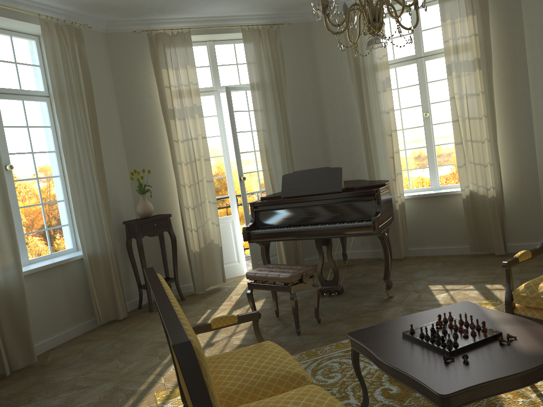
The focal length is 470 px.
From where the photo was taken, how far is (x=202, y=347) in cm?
427

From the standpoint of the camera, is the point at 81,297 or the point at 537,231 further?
the point at 537,231

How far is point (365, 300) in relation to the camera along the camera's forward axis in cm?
492

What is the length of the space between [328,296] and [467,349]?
9.65ft

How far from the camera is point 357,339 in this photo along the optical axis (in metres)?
2.67

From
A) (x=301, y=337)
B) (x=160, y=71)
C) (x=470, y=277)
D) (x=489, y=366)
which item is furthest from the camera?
(x=160, y=71)

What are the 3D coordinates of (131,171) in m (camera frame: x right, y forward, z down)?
(-1.82, 6.09, -0.42)

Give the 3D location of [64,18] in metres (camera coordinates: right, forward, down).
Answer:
(-2.36, 5.36, -2.10)

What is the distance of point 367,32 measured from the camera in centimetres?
256

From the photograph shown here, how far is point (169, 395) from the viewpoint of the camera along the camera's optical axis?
3.39m

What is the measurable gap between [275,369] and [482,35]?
201 inches

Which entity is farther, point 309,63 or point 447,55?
point 309,63

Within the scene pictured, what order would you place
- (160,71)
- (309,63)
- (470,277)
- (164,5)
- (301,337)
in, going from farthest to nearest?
(309,63) > (160,71) > (164,5) > (470,277) > (301,337)

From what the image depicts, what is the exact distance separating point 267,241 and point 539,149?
3499mm

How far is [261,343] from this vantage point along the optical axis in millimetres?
2629

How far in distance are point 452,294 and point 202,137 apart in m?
3.57

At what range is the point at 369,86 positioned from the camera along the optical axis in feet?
20.9

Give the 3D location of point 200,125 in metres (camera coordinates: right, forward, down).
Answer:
(-0.93, 6.17, -1.03)

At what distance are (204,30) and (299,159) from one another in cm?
219

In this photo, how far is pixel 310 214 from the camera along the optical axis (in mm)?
5051

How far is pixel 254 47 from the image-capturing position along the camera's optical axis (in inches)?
251

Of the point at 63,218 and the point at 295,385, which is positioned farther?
the point at 63,218

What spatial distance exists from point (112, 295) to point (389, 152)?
3.93m
